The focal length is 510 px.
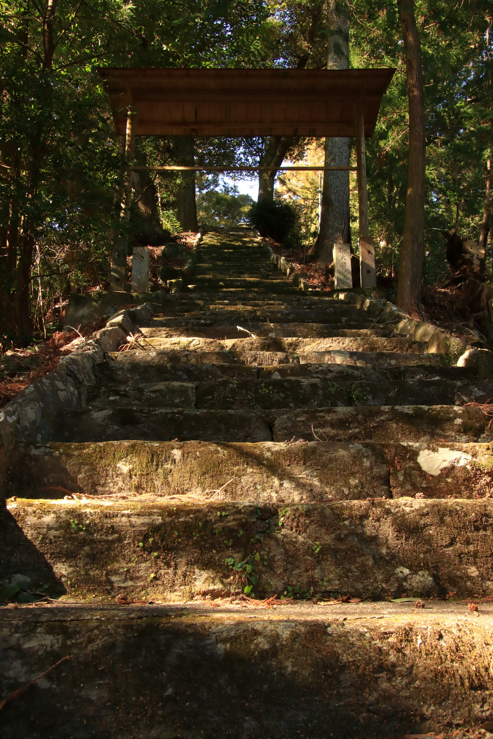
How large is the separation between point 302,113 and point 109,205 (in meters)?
4.37

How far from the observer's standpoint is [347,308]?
667 cm

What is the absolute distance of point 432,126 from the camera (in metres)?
15.7

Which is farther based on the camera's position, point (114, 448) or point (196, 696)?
point (114, 448)

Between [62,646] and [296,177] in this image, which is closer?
[62,646]

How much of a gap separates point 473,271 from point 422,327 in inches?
188

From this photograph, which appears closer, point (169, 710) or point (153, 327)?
point (169, 710)

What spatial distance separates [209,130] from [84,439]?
737cm

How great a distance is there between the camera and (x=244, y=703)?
145 cm

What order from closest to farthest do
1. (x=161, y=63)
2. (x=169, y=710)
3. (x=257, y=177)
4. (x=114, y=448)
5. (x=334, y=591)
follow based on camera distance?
(x=169, y=710), (x=334, y=591), (x=114, y=448), (x=161, y=63), (x=257, y=177)

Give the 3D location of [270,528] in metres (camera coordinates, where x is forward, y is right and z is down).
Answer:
(2.12, 0.10, 0.66)

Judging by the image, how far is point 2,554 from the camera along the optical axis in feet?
6.77

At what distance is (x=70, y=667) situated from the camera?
1.48 meters

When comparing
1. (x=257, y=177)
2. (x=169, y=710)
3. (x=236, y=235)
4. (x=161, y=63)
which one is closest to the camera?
(x=169, y=710)

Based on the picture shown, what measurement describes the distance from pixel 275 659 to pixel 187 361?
9.30 ft

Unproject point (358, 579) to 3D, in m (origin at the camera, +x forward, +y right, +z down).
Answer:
(2.03, 0.44, 0.83)

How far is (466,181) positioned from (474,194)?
2.40 feet

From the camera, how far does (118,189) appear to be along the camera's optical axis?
6.40m

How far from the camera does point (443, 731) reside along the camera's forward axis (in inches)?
55.8

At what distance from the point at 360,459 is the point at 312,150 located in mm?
35625

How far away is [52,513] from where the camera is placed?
2.07m

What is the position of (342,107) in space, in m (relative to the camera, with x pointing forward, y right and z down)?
(8.25, 1.54, -4.22)

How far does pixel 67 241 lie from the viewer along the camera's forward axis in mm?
6066
